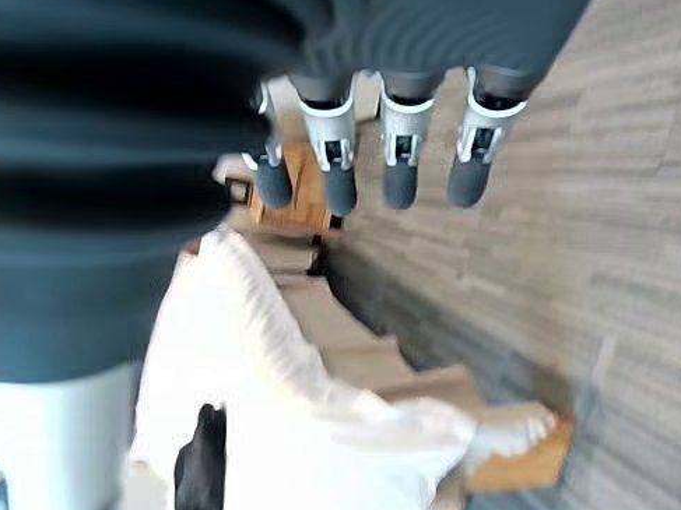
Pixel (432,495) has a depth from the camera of sixty-two centimetres.
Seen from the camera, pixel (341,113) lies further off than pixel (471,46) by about six centimetres.
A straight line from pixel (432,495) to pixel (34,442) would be sixty-five centimetres long.
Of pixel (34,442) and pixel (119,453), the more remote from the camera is pixel (119,453).
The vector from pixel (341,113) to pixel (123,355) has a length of nine centimetres.
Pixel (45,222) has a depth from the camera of six centimetres.
